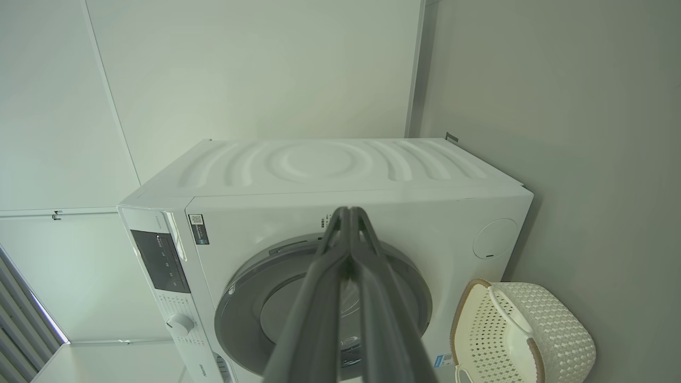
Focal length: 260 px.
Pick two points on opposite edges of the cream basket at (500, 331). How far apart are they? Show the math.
Physical size ≈ 27.4 cm
Edges: (451, 331), (586, 331)
Apparent size = 586 − 451 = 135 px
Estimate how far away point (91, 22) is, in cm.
80.9
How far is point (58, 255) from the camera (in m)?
1.128
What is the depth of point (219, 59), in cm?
90.3
